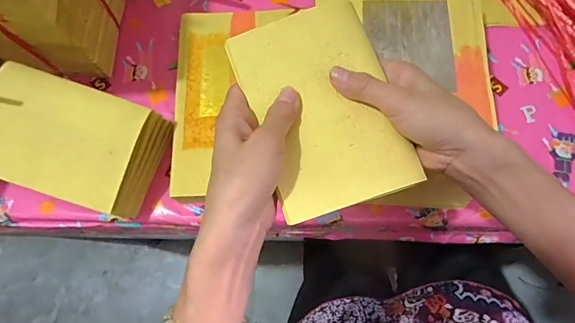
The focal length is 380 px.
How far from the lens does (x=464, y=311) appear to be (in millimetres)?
521

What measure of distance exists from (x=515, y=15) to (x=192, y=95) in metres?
0.424

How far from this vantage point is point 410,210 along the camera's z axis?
424 millimetres

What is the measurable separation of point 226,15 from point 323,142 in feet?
0.911

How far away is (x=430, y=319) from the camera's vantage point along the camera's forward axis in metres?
0.516

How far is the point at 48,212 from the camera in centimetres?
45.4

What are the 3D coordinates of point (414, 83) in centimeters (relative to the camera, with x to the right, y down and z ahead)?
(9.7, -5.9, 28.3)

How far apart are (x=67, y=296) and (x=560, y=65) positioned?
51.87 inches

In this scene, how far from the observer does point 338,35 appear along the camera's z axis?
0.308 meters

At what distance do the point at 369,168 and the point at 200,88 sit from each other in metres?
0.260

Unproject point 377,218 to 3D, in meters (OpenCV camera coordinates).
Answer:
(0.101, 0.064, 0.420)

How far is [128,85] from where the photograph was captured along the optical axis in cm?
49.6

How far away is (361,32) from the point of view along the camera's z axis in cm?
31.2

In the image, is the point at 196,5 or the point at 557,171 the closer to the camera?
the point at 557,171

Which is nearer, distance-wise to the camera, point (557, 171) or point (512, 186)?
point (512, 186)

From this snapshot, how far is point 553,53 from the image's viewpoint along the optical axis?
460 mm

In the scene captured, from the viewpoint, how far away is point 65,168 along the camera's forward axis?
0.404 meters

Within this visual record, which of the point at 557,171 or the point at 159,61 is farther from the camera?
the point at 159,61

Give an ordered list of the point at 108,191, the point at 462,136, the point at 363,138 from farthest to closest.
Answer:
the point at 108,191
the point at 363,138
the point at 462,136

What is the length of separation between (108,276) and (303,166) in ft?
3.592

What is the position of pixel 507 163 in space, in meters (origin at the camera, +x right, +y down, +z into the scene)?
(0.157, 0.002, 0.262)

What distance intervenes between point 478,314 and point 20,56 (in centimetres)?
67.6

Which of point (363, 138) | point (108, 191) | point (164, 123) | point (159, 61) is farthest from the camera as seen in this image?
point (159, 61)
